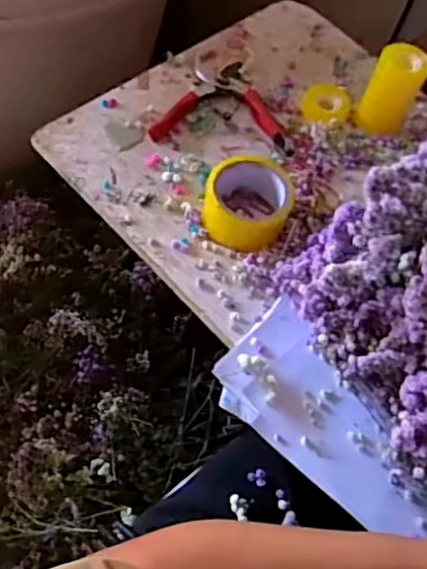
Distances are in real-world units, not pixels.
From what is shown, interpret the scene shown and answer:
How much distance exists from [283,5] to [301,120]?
236mm

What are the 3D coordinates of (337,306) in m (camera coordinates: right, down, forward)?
(0.121, 0.025, 0.618)

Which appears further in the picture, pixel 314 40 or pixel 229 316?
pixel 314 40

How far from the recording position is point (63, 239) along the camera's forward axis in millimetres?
1008

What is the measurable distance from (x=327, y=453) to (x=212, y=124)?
44.9 centimetres

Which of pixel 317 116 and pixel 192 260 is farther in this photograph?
pixel 317 116

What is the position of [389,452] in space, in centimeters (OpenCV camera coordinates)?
(16.9, 16.5, 58.6)

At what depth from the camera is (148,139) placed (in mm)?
789

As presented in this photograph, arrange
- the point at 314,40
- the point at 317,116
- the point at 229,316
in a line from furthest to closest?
the point at 314,40, the point at 317,116, the point at 229,316

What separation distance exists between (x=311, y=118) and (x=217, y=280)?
0.964 ft

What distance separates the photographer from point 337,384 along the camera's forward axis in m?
0.630

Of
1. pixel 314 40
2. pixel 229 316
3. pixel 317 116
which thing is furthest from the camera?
pixel 314 40

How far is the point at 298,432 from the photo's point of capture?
1.941 ft

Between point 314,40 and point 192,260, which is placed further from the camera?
point 314,40

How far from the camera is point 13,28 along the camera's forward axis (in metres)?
1.018

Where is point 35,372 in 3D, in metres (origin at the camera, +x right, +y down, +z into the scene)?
(-0.279, 0.139, 0.902)

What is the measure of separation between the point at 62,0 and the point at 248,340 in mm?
655

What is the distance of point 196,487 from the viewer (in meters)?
0.637

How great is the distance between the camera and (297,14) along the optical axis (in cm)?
97.4

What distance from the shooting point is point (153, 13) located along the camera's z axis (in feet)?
3.845

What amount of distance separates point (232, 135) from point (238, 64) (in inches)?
4.90

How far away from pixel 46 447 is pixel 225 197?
415 mm

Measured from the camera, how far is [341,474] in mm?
575
